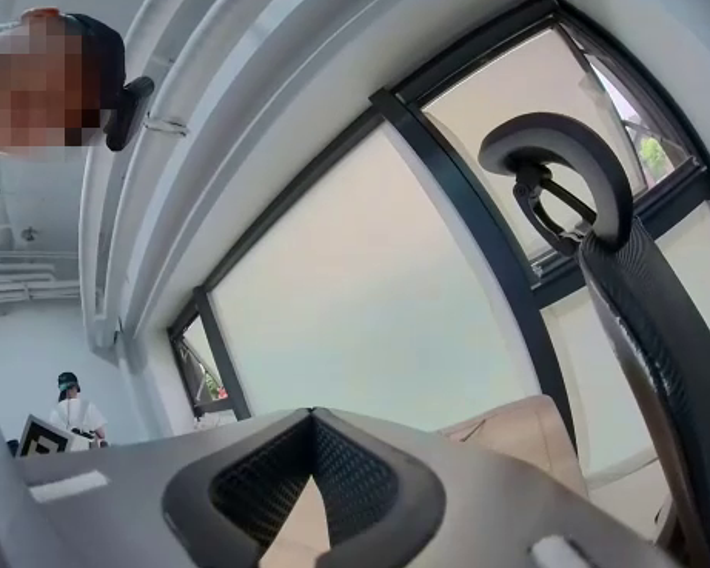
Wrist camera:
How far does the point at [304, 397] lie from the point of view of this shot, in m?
Around 1.168 m.
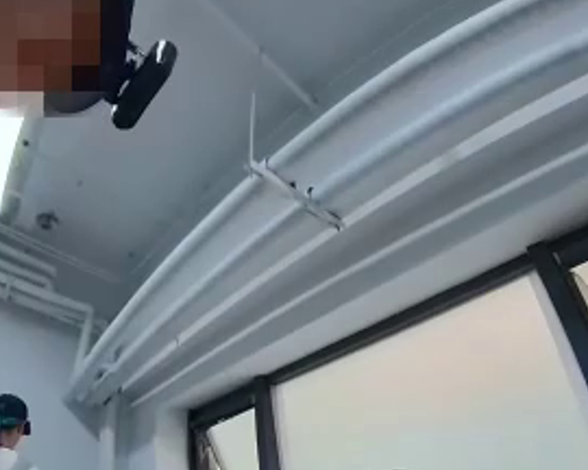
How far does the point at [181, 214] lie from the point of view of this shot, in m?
Around 2.892 m.
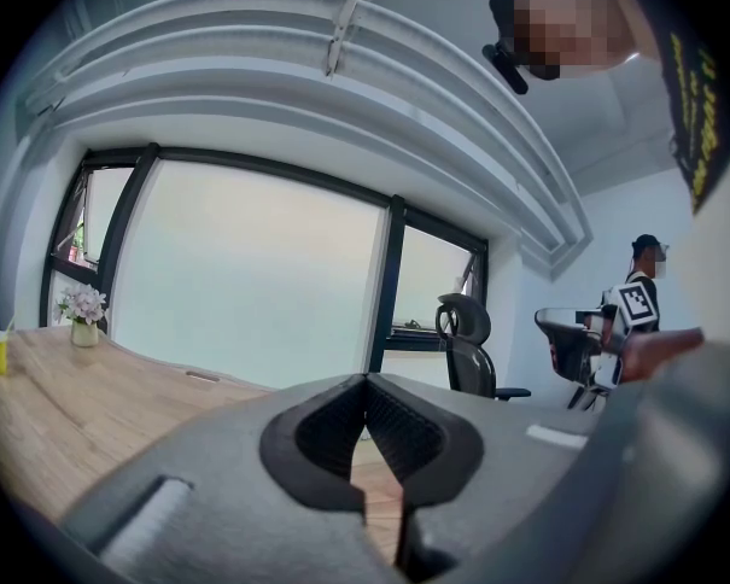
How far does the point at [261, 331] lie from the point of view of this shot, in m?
Around 0.877 m.
